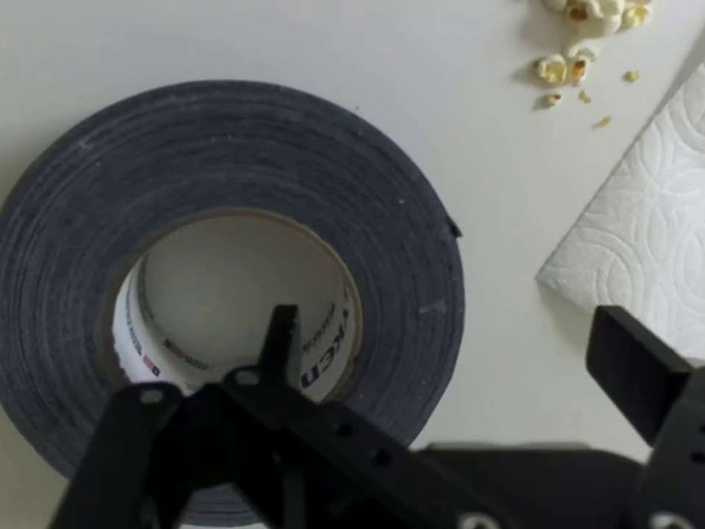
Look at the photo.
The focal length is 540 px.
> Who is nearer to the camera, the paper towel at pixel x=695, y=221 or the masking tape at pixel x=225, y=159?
Closer: the masking tape
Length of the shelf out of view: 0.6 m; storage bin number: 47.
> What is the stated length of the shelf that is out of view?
The stated length of the shelf is 0.6 m.
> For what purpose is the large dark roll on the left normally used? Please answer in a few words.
Sticking or binding things together
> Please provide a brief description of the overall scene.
A large roll of dark tape rests on a pale surface, with the black fingers of a gripper in the foreground. Several pieces of popcorn and some crumbs lie near the top right, and a white embossed paper towel is visible at the right edge.
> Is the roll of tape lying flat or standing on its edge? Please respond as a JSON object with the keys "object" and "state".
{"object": "roll of tape", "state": "lying flat"}
